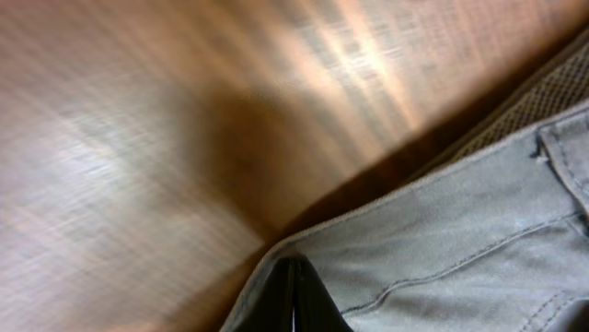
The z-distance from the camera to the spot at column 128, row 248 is 8.8 centimeters.
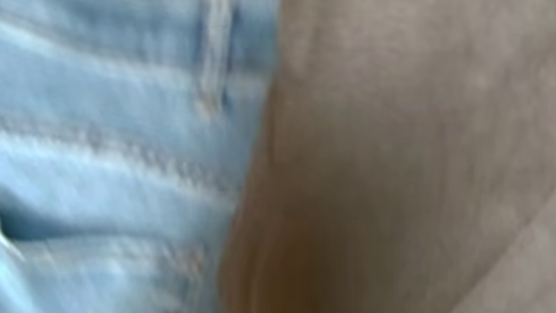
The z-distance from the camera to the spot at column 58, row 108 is 25.0 centimeters.
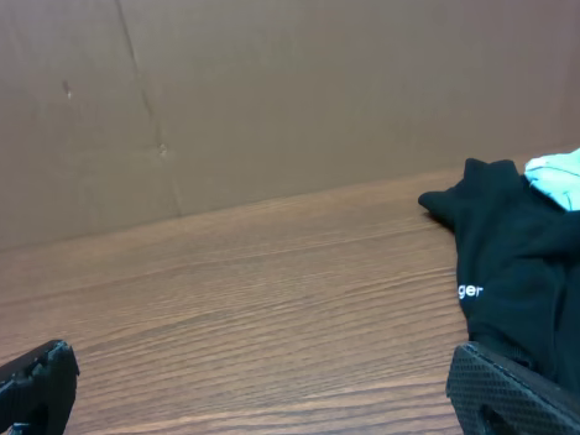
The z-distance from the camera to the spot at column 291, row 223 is 55.9 centimeters.
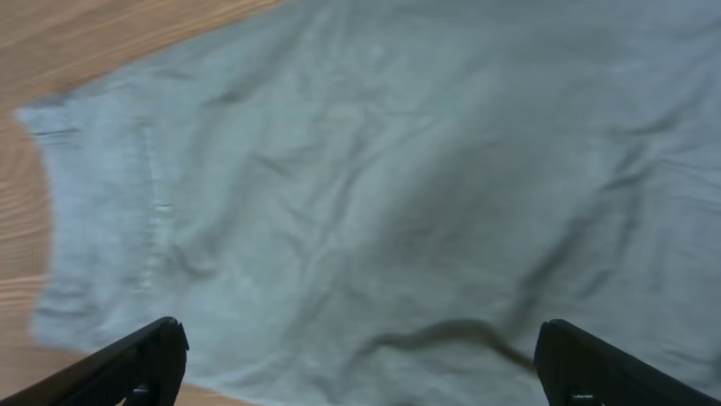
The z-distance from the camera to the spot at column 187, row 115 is 29.1 centimeters.
